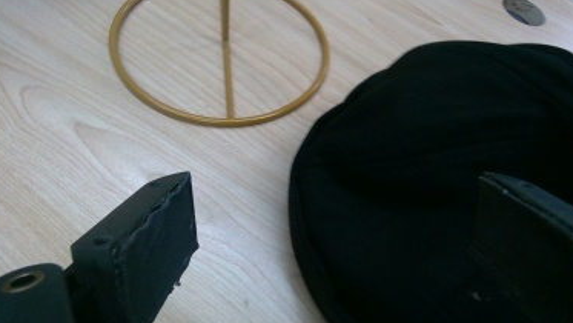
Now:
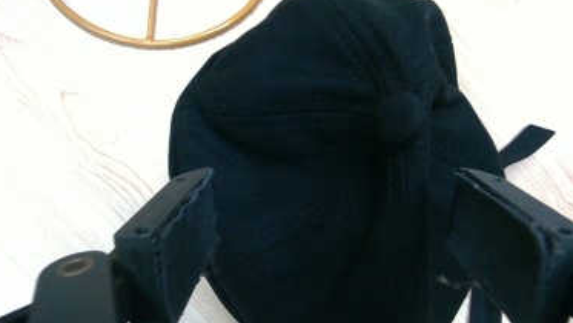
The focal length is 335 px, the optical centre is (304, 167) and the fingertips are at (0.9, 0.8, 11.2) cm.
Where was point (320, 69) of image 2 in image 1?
[478, 104]
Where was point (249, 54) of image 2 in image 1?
[390, 102]
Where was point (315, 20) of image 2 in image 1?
[461, 64]
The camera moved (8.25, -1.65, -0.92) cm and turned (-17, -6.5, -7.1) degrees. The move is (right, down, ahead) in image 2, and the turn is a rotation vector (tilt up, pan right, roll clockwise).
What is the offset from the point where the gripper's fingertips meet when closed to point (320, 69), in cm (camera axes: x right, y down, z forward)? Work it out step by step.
In image 1: (478, 104)
Lens distortion: small
Corrected for the turn = (478, 104) rotated by (17, 6.5, 7.1) degrees = (566, 12)
Parallax in x = 566 − 320 = 246 px
Pixels from centre = 566 − 304 = 262 px
Depth = (focal length × move right − pixels from centre × move ahead) ÷ parallax = (335 × 8.25 − 262 × (-0.92)) ÷ 246 = (2763.75 − (-241.04)) ÷ 246 = 3004.79 ÷ 246 = 12.2 cm
Right of the camera = (x − centre x) × depth ÷ focal length = (320 − 304) × 12.2 ÷ 335 = 0.6 cm
Down from the camera = (y − centre y) × depth ÷ focal length = (69 − 167) × 12.2 ÷ 335 = -3.6 cm
From the fingertips = (right, down, depth) − fingertips = (0.6, -3.6, 12.2) − (0.9, 0.8, 11.2) = (-0.3, -4.4, 1.0) cm
Would the fingertips close on that exact spot? no
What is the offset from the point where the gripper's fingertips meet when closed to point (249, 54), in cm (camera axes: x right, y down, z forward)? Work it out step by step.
In image 1: (390, 102)
Lens distortion: small
Corrected for the turn = (390, 102) rotated by (17, 6.5, 7.1) degrees = (459, 0)
Parallax in x = 459 − 249 = 210 px
Pixels from centre = 459 − 304 = 155 px
Depth = (focal length × move right − pixels from centre × move ahead) ÷ parallax = (335 × 8.25 − 155 × (-0.92)) ÷ 210 = (2763.75 − (-142.6)) ÷ 210 = 2906.35 ÷ 210 = 13.8 cm
Right of the camera = (x − centre x) × depth ÷ focal length = (249 − 304) × 13.8 ÷ 335 = -2.3 cm
Down from the camera = (y − centre y) × depth ÷ focal length = (54 − 167) × 13.8 ÷ 335 = -4.7 cm
From the fingertips = (right, down, depth) − fingertips = (-2.3, -4.7, 13.8) − (0.9, 0.8, 11.2) = (-3.2, -5.5, 2.6) cm
Would the fingertips close on that exact spot? no
